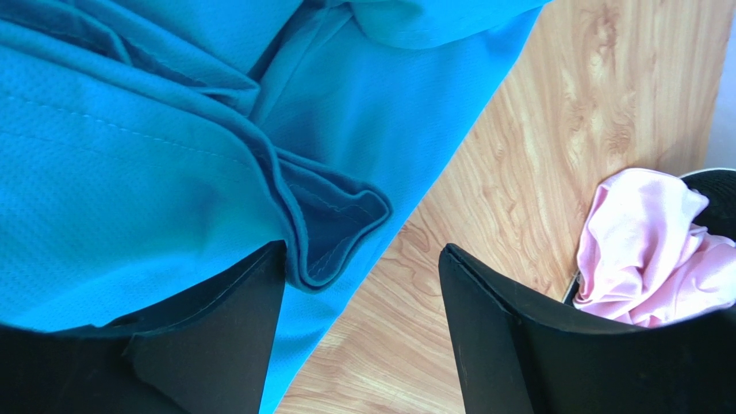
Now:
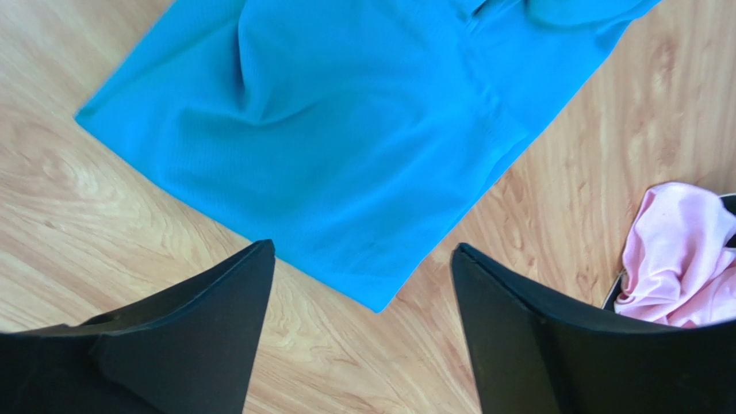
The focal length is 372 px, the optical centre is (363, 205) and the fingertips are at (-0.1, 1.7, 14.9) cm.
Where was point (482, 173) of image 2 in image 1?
[369, 247]
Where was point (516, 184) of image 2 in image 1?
[417, 236]
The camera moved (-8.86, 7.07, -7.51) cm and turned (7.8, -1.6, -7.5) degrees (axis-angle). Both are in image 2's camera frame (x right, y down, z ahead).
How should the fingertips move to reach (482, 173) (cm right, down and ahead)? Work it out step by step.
In image 1: (369, 247)
Lens distortion: small
Without the rotation = (369, 247) rotated by (-7.8, 1.6, 7.5) degrees = (371, 300)
Disparity in y = 300 − 173 = 127 px
Pixels from centre = 300 − 205 = 95 px
Depth = (focal length × move down − pixels from centre × move ahead) ÷ disparity = (372 × 7.07 − 95 × (-7.51)) ÷ 127 = (2630.04 − (-713.45)) ÷ 127 = 3343.49 ÷ 127 = 26.3 cm
Right of the camera = (x − centre x) × depth ÷ focal length = (482 − 363) × 26.3 ÷ 372 = 8.4 cm
Down from the camera = (y − centre y) × depth ÷ focal length = (173 − 205) × 26.3 ÷ 372 = -2.3 cm
Offset = (right, down, depth) − fingertips = (8.4, -2.3, 26.3) − (-0.1, 1.7, 14.9) = (8.5, -4.0, 11.4) cm
Between the fingers? no
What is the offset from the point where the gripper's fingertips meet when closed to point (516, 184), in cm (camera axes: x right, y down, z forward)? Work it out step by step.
In image 1: (417, 236)
Lens distortion: small
Without the rotation = (417, 236) rotated by (-7.8, 1.6, 7.5) degrees = (421, 296)
Disparity in y = 296 − 184 = 112 px
Pixels from centre = 296 − 205 = 91 px
Depth = (focal length × move down − pixels from centre × move ahead) ÷ disparity = (372 × 7.07 − 91 × (-7.51)) ÷ 112 = (2630.04 − (-683.41)) ÷ 112 = 3313.45 ÷ 112 = 29.6 cm
Right of the camera = (x − centre x) × depth ÷ focal length = (516 − 363) × 29.6 ÷ 372 = 12.2 cm
Down from the camera = (y − centre y) × depth ÷ focal length = (184 − 205) × 29.6 ÷ 372 = -1.7 cm
Offset = (right, down, depth) − fingertips = (12.2, -1.7, 29.6) − (-0.1, 1.7, 14.9) = (12.3, -3.4, 14.7) cm
Between the fingers? no
